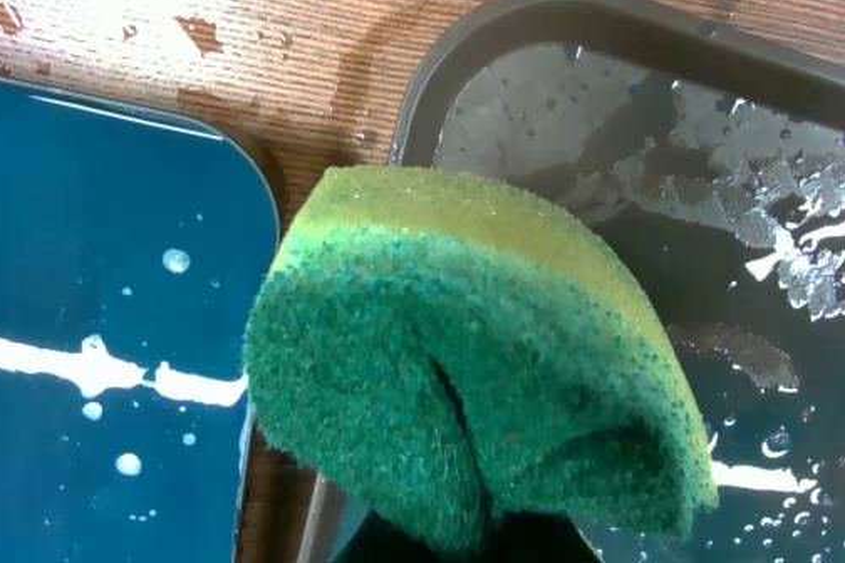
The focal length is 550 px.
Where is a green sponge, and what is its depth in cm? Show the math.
Pixel: (468, 381)
Endpoints: (248, 371), (667, 340)
Apparent span = sqrt((667 - 248)^2 + (371 - 340)^2) = 420 px
Actual span ≈ 5.4 cm
Depth = focal length * actual span / apparent span = 550 * 5.4 / 420 = 7.1 cm
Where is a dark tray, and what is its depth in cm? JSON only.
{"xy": [730, 154], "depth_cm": 17.4}
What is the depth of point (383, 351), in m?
0.06
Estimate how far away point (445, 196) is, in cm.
7.3
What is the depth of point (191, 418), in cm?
18.6
